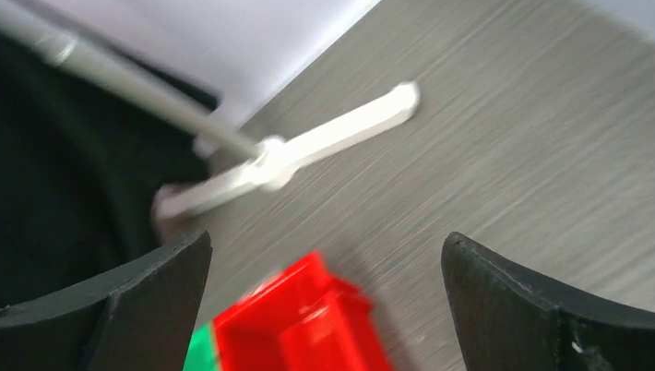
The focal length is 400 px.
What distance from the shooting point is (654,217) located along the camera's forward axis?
0.891ft

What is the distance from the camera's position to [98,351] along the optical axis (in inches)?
3.13

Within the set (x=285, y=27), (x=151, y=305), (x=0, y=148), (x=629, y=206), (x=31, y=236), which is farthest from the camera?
(x=285, y=27)

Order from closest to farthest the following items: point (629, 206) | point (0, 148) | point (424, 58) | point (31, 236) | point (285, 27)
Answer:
1. point (629, 206)
2. point (0, 148)
3. point (31, 236)
4. point (424, 58)
5. point (285, 27)

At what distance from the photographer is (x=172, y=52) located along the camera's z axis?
48.1 centimetres

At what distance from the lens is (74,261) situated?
15.21 inches

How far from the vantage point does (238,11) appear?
48.1cm

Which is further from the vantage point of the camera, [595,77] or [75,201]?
[75,201]

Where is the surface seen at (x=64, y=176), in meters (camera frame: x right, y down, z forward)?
(-0.235, -0.008, 0.355)

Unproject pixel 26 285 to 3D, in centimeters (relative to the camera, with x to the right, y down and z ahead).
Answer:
(-28.0, 9.3, 36.9)

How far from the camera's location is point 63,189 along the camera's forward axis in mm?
357

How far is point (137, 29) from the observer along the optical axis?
17.66 inches

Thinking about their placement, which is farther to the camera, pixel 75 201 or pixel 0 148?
pixel 75 201

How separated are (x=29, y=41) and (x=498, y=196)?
14.44 inches

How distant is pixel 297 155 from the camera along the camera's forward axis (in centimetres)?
45.9

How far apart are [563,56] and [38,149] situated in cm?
46.4

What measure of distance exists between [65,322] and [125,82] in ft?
0.96

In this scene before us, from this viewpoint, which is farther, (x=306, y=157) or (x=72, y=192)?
(x=306, y=157)

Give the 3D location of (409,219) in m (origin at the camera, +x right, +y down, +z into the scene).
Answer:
(0.076, 0.032, 0.370)

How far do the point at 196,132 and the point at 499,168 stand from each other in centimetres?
28.2

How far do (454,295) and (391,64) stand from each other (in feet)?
1.22

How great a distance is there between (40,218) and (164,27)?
24.6 cm

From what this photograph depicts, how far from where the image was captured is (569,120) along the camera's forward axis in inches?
12.91
